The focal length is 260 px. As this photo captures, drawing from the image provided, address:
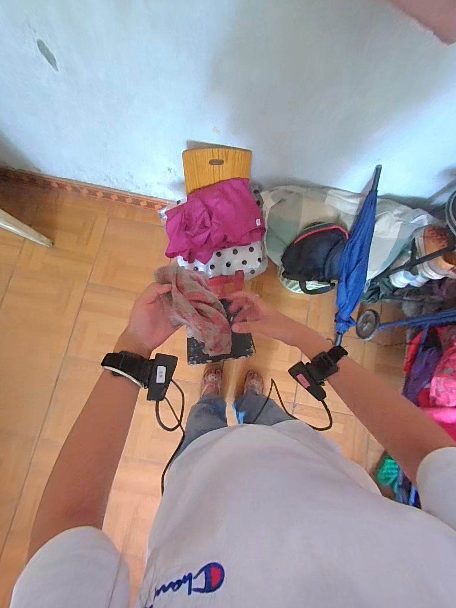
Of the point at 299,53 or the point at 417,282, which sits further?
the point at 417,282

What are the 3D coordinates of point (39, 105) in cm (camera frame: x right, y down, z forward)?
(-67.2, -70.7, 91.4)

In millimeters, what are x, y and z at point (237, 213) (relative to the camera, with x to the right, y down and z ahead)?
(36, -350, 989)

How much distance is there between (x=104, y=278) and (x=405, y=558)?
4.841ft

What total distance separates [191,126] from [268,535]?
3.342ft

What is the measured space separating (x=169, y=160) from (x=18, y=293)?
1.07m

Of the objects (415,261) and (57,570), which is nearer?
(57,570)

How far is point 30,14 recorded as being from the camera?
2.005 ft

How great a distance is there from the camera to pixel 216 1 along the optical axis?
0.55m

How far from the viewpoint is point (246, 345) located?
107.3 centimetres

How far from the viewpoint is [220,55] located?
64.1 cm

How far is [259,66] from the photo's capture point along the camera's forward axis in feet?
2.16

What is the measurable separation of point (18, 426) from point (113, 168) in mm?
1459

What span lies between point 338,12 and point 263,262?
0.72m

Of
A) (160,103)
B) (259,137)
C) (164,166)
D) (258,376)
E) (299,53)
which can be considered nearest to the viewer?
(299,53)

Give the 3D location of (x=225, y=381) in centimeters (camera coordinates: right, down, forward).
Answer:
(-1.2, 38.8, 128.1)

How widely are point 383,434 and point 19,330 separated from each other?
1667 mm

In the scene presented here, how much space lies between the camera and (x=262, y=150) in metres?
0.91

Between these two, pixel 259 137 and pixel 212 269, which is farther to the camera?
pixel 212 269

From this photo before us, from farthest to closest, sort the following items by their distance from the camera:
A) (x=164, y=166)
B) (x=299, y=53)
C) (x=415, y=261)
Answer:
(x=164, y=166) → (x=415, y=261) → (x=299, y=53)

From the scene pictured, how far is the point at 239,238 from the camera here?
984mm

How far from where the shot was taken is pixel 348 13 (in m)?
0.54

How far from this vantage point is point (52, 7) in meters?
0.59
